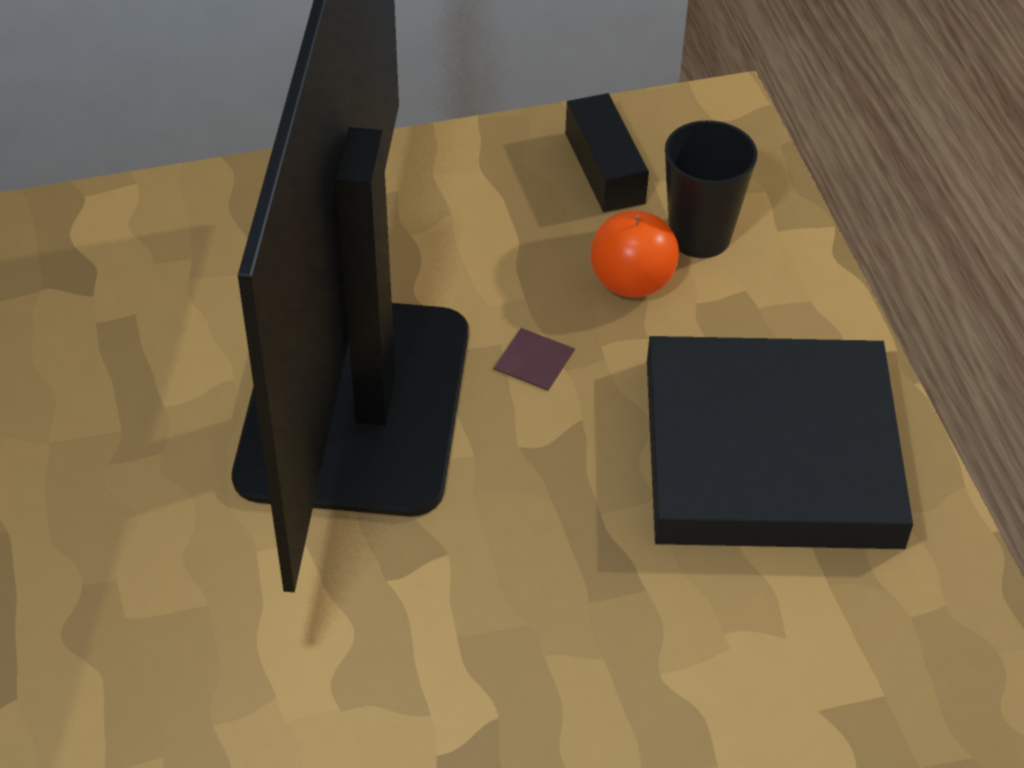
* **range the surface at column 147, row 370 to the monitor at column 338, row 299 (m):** 0.26
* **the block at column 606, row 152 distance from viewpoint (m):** 1.64
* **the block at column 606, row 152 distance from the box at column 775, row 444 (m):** 0.35
